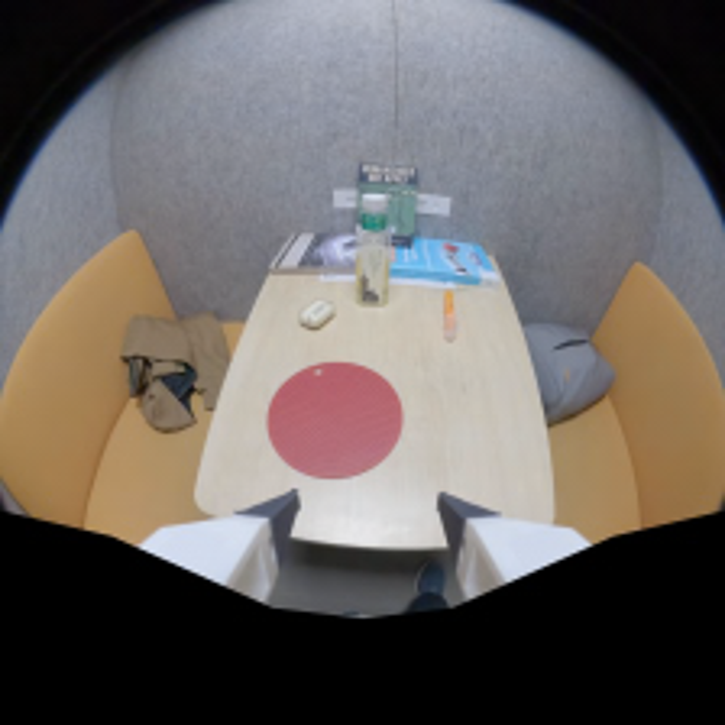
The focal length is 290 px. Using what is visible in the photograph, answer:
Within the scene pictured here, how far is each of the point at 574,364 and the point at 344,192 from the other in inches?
28.93

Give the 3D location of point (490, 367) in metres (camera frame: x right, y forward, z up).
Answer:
(0.202, 0.416, -0.005)

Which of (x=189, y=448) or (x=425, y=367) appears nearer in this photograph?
(x=425, y=367)

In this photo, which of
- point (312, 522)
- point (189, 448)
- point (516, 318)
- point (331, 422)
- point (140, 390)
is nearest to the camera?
point (312, 522)

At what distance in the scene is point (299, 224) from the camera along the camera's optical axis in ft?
2.251

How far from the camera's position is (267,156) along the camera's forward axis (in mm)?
535

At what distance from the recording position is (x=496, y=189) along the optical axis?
55.1 centimetres

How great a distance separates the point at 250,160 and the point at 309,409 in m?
0.648

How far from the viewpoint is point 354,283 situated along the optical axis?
570 mm

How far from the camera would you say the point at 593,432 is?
0.610 meters

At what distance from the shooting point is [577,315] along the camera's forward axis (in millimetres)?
788

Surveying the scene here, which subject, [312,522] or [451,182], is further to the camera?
[451,182]

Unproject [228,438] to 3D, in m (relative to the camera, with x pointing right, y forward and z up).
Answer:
(-0.175, 0.331, -0.097)

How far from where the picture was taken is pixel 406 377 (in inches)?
15.84

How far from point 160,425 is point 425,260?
0.788 m

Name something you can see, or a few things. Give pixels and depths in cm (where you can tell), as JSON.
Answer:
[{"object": "grey cushion", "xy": [568, 367], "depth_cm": 58.2}, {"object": "orange bench", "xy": [66, 380]}, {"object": "orange pen", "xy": [451, 315], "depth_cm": 47.0}, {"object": "blue booklet", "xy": [445, 260], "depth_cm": 60.2}, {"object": "tan bag", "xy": [163, 377], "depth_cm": 66.1}, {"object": "magazine", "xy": [318, 247], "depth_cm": 64.7}]

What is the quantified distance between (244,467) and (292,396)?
0.386 feet

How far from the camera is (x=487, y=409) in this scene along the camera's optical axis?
1.192ft
